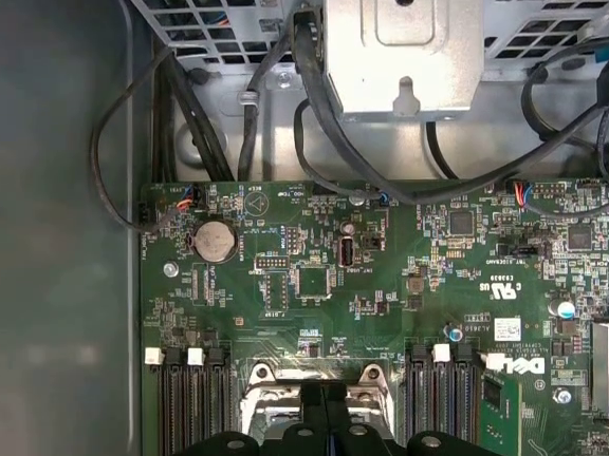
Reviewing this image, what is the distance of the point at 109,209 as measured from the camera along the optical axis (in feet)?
0.586

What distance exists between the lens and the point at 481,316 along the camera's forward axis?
0.678ft

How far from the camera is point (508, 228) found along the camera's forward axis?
0.682 feet

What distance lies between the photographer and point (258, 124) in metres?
0.229

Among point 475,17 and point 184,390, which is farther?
point 184,390

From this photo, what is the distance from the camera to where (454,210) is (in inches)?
8.25

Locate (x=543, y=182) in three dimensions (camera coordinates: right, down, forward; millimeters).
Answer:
(119, -23, 208)

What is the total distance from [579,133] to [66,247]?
238 mm

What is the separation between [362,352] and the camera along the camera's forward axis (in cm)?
20.8

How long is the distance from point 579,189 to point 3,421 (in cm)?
25.4

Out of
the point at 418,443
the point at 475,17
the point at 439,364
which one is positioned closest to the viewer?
the point at 418,443

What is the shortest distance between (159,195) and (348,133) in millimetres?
104

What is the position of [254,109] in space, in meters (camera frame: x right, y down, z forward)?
(-0.027, -0.064, 0.228)

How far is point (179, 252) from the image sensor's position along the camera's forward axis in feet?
0.698

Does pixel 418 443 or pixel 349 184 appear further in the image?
pixel 349 184

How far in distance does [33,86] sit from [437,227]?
178mm

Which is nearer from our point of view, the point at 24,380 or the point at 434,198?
the point at 24,380

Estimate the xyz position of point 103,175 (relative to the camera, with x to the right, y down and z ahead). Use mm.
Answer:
(-88, -23, 183)

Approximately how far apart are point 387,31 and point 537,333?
0.162 metres

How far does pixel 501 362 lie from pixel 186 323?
15.1 centimetres

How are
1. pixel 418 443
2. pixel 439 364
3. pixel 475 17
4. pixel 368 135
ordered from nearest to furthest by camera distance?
1. pixel 418 443
2. pixel 475 17
3. pixel 439 364
4. pixel 368 135

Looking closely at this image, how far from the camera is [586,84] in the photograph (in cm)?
22.3

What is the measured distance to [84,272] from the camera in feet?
0.550
